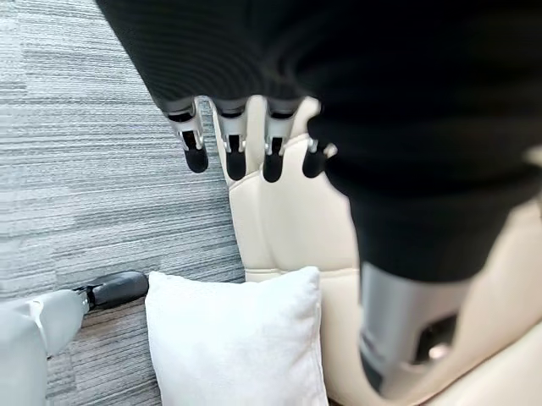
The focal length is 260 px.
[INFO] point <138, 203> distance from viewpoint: 60.4 centimetres.
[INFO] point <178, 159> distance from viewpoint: 65.3 centimetres.
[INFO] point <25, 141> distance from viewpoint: 53.7 centimetres.
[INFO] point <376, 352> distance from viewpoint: 7.9 centimetres.
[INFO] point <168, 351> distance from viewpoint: 48.0 centimetres.
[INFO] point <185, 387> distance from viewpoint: 43.0 centimetres.
